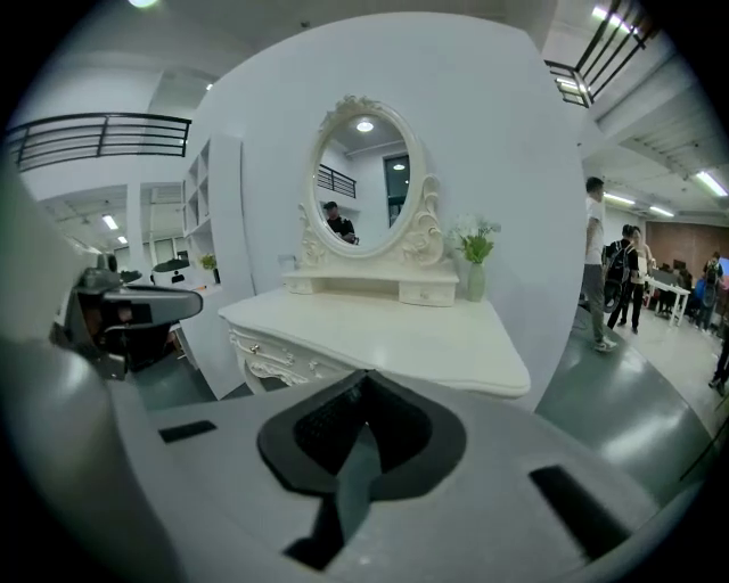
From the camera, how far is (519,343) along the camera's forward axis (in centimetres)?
52.6

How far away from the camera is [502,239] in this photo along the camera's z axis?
19.00 inches

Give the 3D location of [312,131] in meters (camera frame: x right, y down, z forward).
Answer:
(-0.272, -0.771, 0.658)

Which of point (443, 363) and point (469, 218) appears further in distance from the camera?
point (469, 218)

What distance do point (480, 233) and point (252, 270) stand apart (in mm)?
1399

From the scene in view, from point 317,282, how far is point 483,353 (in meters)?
0.658

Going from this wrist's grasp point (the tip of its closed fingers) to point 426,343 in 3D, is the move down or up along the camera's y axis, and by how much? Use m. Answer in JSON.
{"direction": "down", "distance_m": 0.064}

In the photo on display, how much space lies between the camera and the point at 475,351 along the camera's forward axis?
0.280m

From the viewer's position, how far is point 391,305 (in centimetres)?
54.2

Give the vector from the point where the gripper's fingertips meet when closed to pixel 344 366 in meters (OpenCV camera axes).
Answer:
(-0.038, 0.108, 0.216)

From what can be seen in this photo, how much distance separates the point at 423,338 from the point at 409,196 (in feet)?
1.570

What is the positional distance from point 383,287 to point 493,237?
41.4cm

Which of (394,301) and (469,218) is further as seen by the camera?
(394,301)

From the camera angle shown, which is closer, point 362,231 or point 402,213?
point 402,213

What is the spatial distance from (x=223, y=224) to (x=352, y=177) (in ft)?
3.150

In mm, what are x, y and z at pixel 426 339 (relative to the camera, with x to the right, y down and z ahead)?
(124, 113, 339)

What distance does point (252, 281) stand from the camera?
1.163 m

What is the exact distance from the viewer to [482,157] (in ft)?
1.424

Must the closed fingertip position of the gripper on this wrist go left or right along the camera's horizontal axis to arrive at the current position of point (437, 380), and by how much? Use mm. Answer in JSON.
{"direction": "right", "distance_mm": 116}

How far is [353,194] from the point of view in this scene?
2.248ft

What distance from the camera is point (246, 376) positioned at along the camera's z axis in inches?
25.73

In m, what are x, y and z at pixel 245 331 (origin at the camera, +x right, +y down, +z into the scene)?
(-0.414, 0.156, 0.500)

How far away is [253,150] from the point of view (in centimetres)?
87.0

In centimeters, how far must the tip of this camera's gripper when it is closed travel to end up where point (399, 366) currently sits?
19.3

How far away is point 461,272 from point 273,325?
63.1 centimetres
